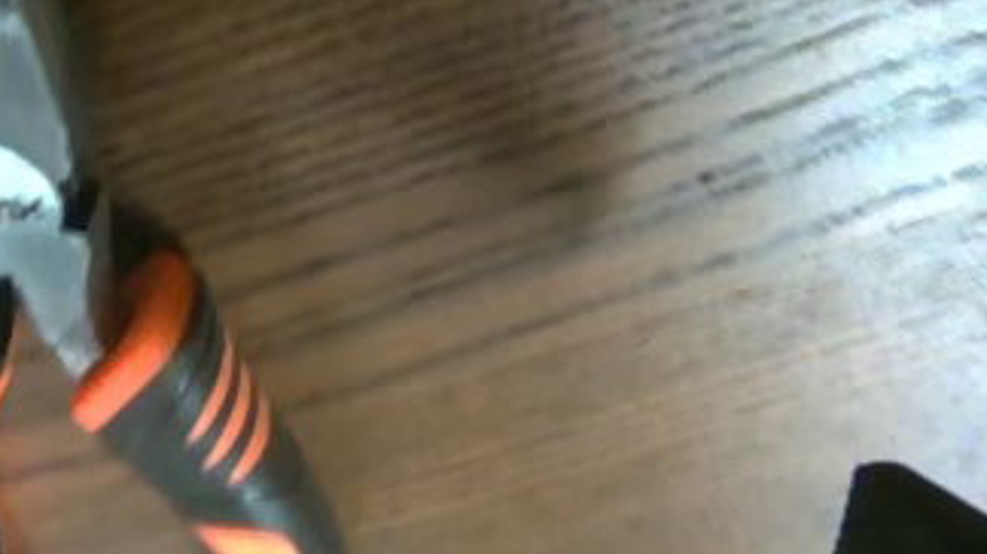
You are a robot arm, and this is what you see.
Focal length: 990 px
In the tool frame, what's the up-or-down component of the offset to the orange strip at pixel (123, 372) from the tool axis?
Up 0.9 centimetres

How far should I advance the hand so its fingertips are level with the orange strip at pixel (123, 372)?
1.1 centimetres

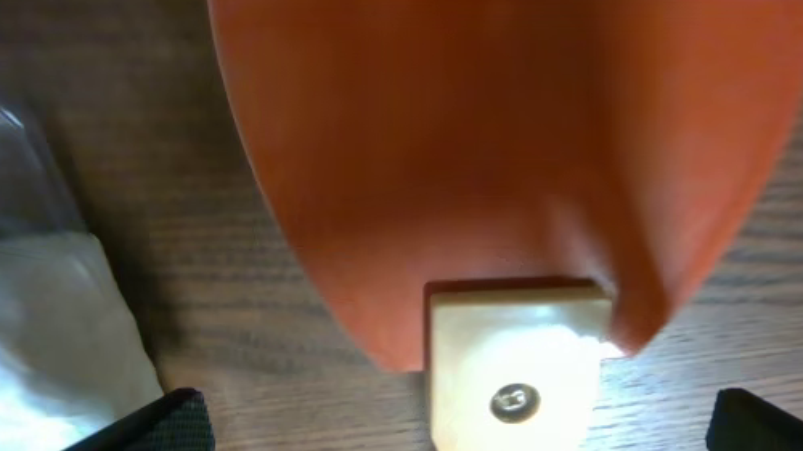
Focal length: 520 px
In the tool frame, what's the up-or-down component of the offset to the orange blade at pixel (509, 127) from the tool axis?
Up 5.0 centimetres

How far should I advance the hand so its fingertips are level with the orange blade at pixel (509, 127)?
1.2 centimetres

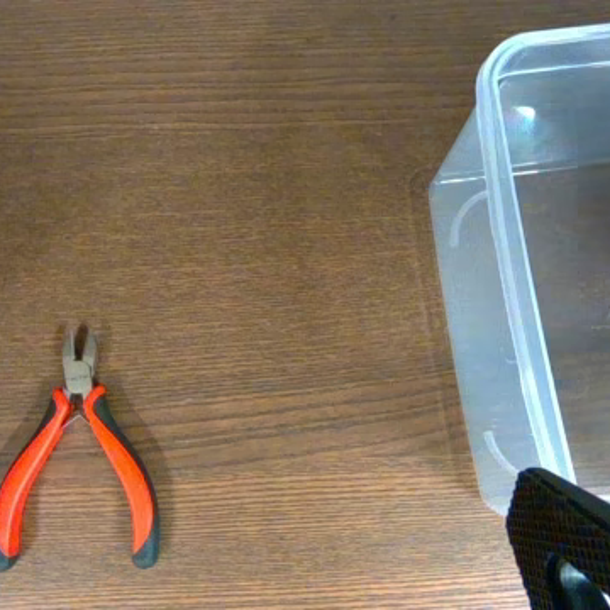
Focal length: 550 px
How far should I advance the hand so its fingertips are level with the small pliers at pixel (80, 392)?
14.2 centimetres

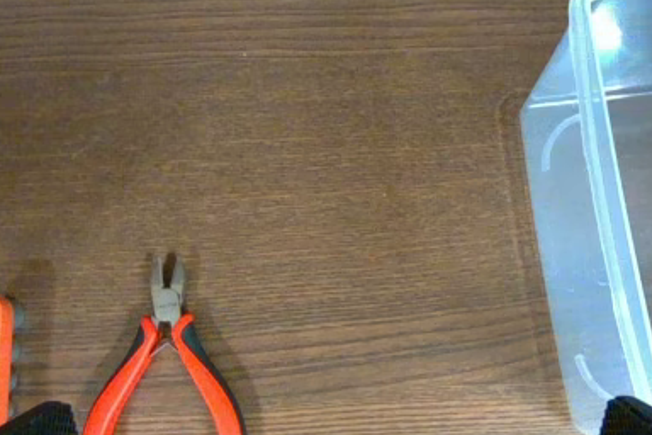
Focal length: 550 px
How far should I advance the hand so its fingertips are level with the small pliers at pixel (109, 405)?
11.7 centimetres

